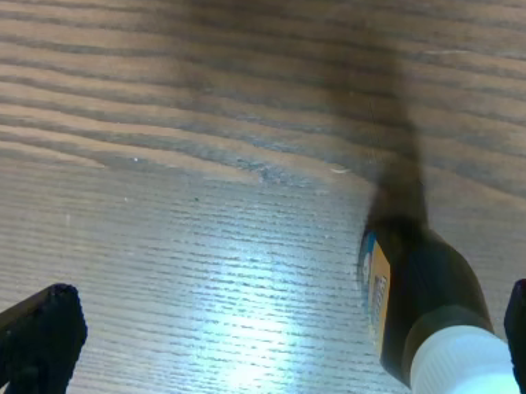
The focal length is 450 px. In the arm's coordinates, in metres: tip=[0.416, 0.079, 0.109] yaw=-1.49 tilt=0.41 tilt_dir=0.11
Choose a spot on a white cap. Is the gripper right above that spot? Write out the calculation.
White cap: pixel (462, 364)
Going straight down, the gripper lands at: (285, 207)
Error right in the image ≈ 0.044 m
Error up in the image ≈ -0.019 m
Image right, in the arm's axes = (cos(yaw), sin(yaw)) = (cos(-1.49), sin(-1.49)) = (0.081, -0.997)
Image up, in the arm's axes = (-sin(yaw), cos(yaw)) = (0.997, 0.081)
Move = error right * image right + error up * image up = 0.044 * (0.081, -0.997) + (-0.019) * (0.997, 0.081) = (-0.015, -0.045) m
Goal = tip + move = (0.416, 0.079) + (-0.015, -0.045) = (0.401, 0.034) m
Distance to move = sqrt((-0.015)^2 + (-0.045)^2) = 0.047 m
Lined up (within 0.02 m)? 0.047 >= 0.02, so no
